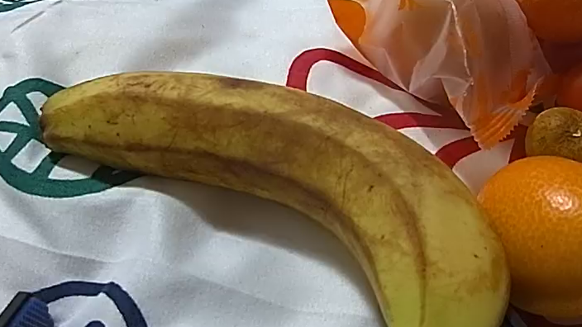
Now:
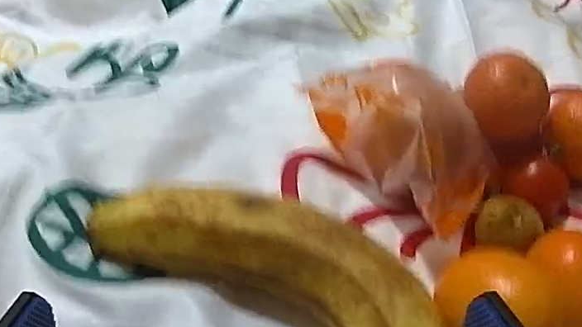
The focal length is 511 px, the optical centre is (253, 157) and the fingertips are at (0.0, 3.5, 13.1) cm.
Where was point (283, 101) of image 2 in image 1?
[299, 4]
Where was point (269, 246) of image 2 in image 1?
[254, 123]
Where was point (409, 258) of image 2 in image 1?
[444, 163]
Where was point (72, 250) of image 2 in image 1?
[26, 153]
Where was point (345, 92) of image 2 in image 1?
out of view
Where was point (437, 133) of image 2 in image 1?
[474, 19]
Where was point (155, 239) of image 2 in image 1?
[116, 123]
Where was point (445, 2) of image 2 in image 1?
out of view
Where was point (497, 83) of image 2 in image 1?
out of view
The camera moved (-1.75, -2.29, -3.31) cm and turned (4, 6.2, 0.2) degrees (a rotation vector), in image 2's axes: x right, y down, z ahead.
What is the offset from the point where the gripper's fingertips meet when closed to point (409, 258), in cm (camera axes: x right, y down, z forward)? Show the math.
Same point in image 1: (444, 163)
Lens distortion: small
Corrected for the turn = (444, 163) rotated by (-4, -6.2, -0.2) degrees = (384, 197)
Disparity in y = 197 - 258 = -61 px
Pixels from centre = 197 - 157 = 40 px
Depth = (focal length × move down - pixels from centre × move ahead) / disparity = (511 × (-2.29) - 40 × (-3.31)) / (-61) = (-1170.19 - (-132.4)) / (-61) = -1037.79 / (-61) = 17.0 cm
Right of the camera ≈ 5.4 cm
Down from the camera ≈ 3.5 cm
From the fingertips = (right, down, depth) - fingertips = (5.4, 3.5, 17.0) - (0.0, 3.5, 13.1) = (5.4, 0.0, 3.9) cm
Between the fingers? no
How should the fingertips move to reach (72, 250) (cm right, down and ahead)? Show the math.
Same point in image 1: (26, 153)
Lens distortion: large, but it has little effect on this depth
Corrected for the turn = (26, 153) rotated by (-4, -6.2, -0.2) degrees = (-44, 190)
Disparity in x = -44 - 72 = -116 px
Pixels from centre = -44 - 253 = -297 px
Depth = (focal length × move right - pixels from centre × move ahead) / disparity = (511 × (-1.75) - (-297) × (-3.31)) / (-116) = (-894.25 - 983.07) / (-116) = -1877.32 / (-116) = 16.2 cm
Right of the camera ≈ -6.1 cm
Down from the camera ≈ 3.2 cm
From the fingertips = (right, down, depth) - fingertips = (-6.1, 3.2, 16.2) - (0.0, 3.5, 13.1) = (-6.1, -0.3, 3.1) cm
Between the fingers? no
